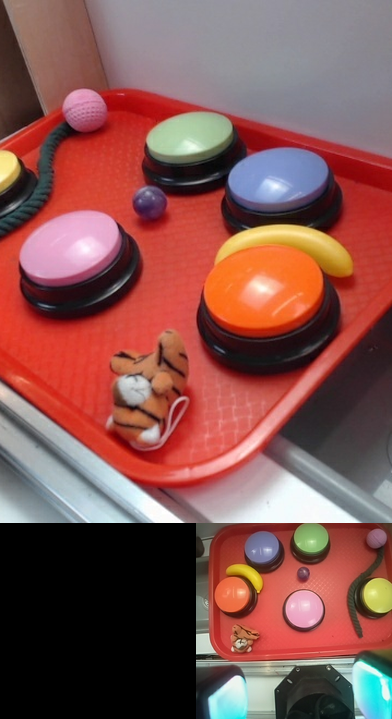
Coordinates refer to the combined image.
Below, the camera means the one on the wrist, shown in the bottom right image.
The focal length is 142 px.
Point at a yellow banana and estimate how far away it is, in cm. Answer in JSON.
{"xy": [248, 574], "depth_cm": 28.7}
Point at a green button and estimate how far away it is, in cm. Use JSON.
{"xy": [310, 537], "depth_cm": 27.8}
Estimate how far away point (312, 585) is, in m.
0.304
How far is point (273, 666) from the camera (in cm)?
29.0
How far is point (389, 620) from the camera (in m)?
0.306
